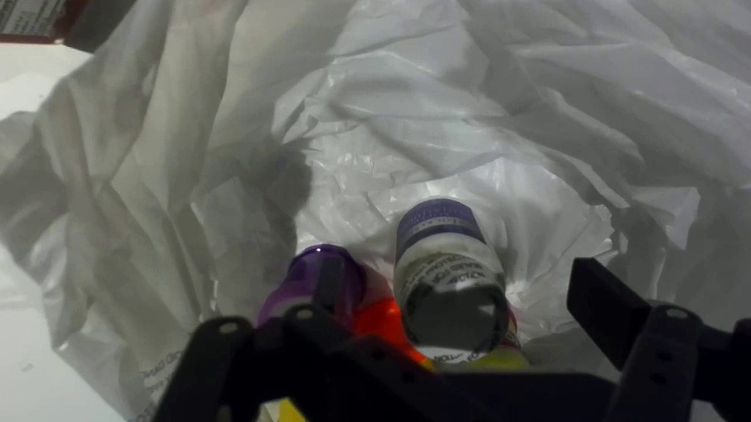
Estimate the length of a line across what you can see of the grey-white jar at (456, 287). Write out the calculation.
Physical size ≈ 4.2 cm
Edges: (396, 302), (503, 276)
Size in pixels = √((503 - 396)² + (302 - 276)²) = 110 px
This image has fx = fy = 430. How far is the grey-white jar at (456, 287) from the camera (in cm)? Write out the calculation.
Depth = focal length · physical size / size in pixels = 430 · 4.2 / 110 = 16.4 cm
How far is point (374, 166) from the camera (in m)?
0.215
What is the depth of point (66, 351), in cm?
14.0
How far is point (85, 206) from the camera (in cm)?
12.6
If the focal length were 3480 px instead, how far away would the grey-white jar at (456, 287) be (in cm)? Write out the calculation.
Depth = focal length · physical size / size in pixels = 3480 · 4.2 / 110 = 132.9 cm
